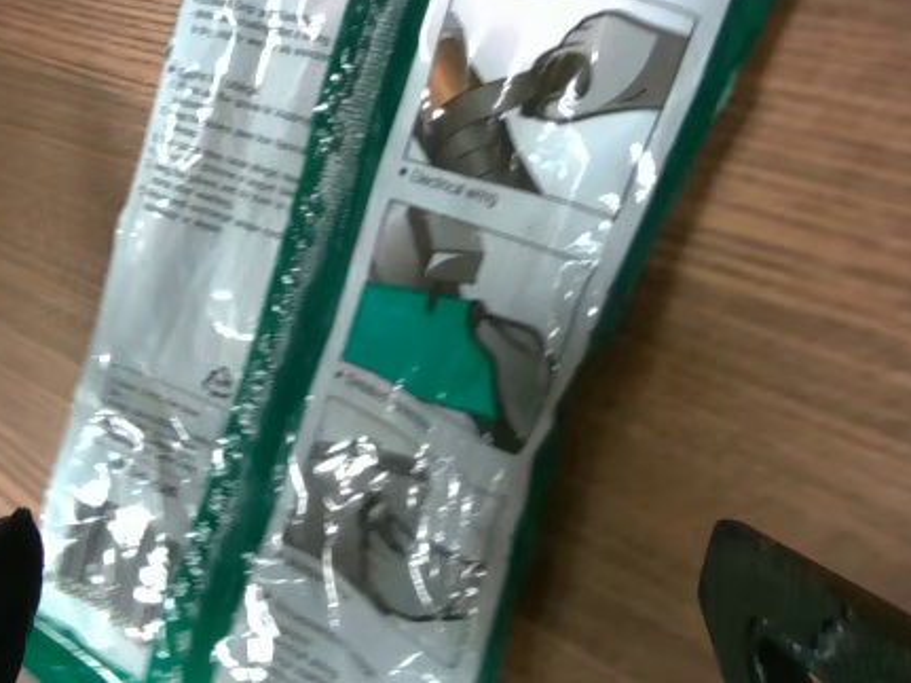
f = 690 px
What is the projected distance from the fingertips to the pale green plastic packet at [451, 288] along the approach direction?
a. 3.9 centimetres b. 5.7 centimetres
b
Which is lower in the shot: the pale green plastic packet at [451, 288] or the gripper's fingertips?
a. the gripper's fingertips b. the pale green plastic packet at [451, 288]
a
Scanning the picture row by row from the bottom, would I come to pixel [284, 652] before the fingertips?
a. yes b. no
a
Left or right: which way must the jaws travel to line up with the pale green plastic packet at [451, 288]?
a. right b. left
a
